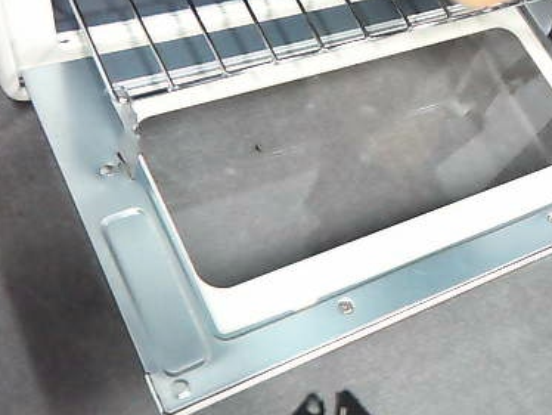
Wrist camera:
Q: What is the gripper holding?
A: Nothing that can be seen
Q: Which one is more in the foreground, pixel (56, 398) or pixel (415, 12)?
A: Pixel (56, 398) is the nearer one.
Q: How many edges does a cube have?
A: Twelve edges
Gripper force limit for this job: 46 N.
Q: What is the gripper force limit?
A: The gripper force limit is 46 N.
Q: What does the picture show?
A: An open, oven-like door with a glass window lies on a grey surface, with a wire rack across the top of the view.
Q: Pixel (56, 398) to the door at (411, 296), how far?
A: approx 0.155m
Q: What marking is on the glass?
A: A small dark speck and faint smudges
